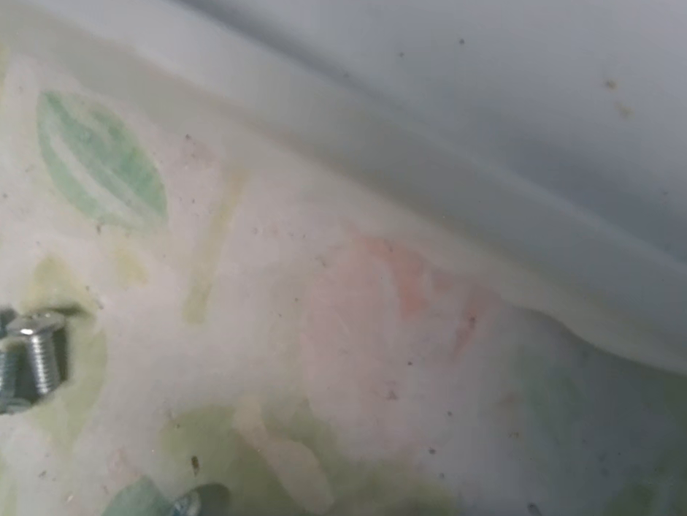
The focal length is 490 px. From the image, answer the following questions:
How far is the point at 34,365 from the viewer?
9.1cm

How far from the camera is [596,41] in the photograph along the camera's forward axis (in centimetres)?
12.7

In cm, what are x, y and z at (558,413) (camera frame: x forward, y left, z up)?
(12.3, -4.6, -3.3)

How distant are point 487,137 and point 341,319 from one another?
1.92 inches

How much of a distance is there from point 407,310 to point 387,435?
2.6cm

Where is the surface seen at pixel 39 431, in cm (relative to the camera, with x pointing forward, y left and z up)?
(9.5, 6.7, -3.6)

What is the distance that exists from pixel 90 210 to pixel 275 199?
0.136 feet

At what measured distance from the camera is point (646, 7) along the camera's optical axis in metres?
0.130

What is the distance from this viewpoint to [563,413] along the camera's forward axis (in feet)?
0.405

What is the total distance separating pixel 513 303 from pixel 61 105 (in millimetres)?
109

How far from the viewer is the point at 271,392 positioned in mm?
108

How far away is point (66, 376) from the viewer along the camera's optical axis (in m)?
0.097

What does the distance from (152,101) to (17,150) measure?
0.107ft

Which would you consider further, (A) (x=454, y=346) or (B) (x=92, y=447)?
(A) (x=454, y=346)

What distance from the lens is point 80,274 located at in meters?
0.099

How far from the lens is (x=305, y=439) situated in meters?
0.109

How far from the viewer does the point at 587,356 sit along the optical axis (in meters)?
0.126

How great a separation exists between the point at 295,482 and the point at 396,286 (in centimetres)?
4.7

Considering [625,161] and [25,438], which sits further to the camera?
[625,161]

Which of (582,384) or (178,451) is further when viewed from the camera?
(582,384)

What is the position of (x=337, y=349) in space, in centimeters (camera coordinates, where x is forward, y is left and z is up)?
(11.2, 0.2, -1.9)
